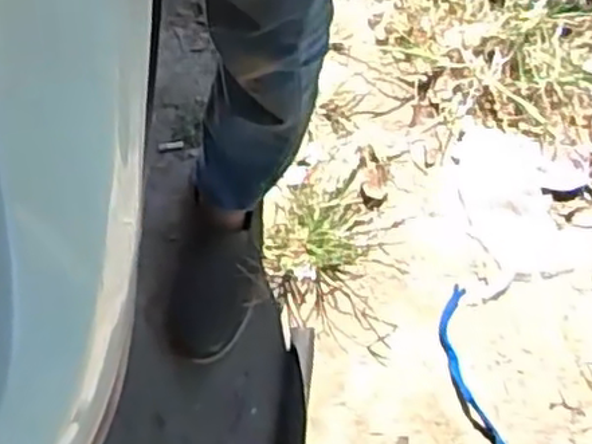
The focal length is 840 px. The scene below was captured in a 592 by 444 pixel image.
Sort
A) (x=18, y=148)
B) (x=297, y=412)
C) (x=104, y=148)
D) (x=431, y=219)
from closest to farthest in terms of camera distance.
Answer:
(x=18, y=148) < (x=104, y=148) < (x=297, y=412) < (x=431, y=219)

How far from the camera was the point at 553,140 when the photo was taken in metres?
1.264

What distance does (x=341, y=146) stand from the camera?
1.190 metres

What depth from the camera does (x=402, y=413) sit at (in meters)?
1.094

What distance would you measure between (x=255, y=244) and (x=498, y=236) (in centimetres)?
34.6

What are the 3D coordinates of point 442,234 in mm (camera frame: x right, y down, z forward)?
(202, 15, 1190)

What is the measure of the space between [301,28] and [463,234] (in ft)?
1.868

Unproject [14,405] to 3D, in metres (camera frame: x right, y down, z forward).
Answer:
(-0.142, 0.093, 0.417)

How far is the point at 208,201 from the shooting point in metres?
1.053

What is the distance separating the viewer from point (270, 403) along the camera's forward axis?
1068mm

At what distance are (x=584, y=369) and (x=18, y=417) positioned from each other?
2.928ft

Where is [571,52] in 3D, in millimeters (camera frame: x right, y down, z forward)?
(423, -263, 1324)

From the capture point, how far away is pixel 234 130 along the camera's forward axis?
0.896 meters

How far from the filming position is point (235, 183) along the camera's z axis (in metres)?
0.975

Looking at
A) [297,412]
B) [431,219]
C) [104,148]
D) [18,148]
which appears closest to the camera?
[18,148]

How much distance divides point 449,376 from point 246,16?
1.980 ft

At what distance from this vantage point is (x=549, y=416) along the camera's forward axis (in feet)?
3.666

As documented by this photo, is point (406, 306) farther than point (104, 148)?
Yes

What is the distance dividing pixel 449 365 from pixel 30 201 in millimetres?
784

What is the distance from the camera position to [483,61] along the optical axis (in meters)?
1.266

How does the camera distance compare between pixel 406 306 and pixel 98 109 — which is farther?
pixel 406 306

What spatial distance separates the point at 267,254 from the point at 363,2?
0.419 m
